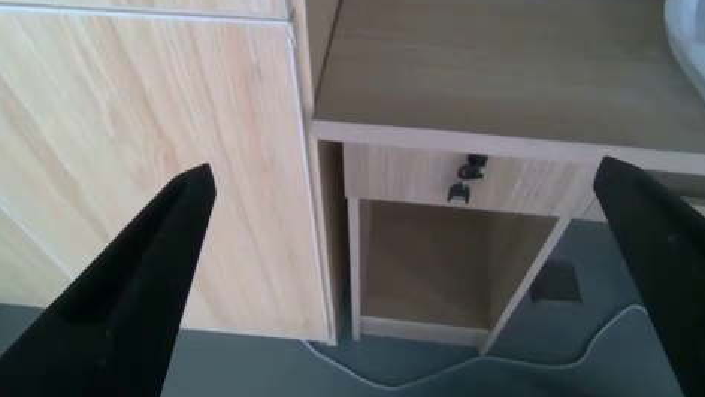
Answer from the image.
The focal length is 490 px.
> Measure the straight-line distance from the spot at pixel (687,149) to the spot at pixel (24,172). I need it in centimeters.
~76.9 cm.
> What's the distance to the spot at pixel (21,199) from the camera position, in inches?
~26.8 in.
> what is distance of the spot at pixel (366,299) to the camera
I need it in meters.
~0.988 m.
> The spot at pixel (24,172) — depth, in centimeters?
~62.5 cm.
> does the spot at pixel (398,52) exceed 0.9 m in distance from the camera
No.
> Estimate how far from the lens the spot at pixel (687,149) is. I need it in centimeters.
~45.9 cm.
